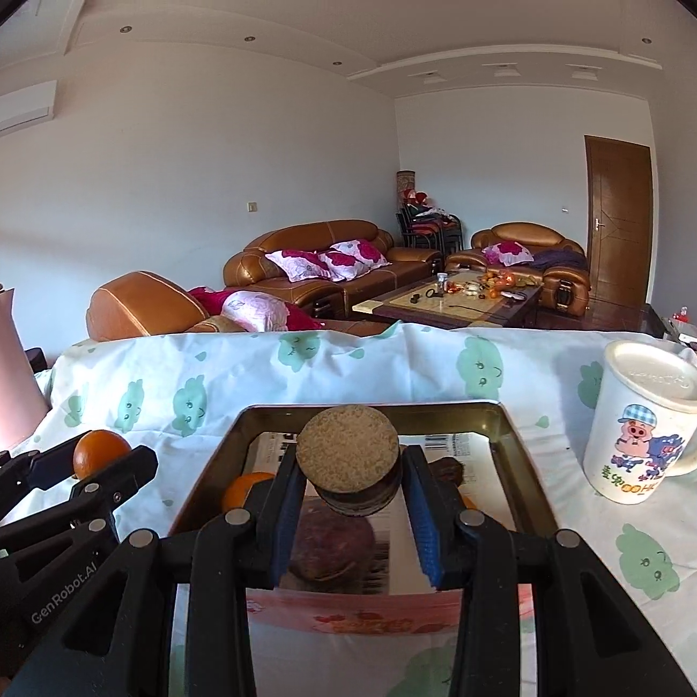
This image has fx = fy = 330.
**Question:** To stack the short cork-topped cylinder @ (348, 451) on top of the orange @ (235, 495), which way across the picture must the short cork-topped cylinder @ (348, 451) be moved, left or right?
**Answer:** left

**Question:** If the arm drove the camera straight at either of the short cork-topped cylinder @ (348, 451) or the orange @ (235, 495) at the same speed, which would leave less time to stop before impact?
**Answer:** the short cork-topped cylinder

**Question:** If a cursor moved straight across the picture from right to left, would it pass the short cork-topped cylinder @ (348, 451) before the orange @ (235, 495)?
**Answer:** yes

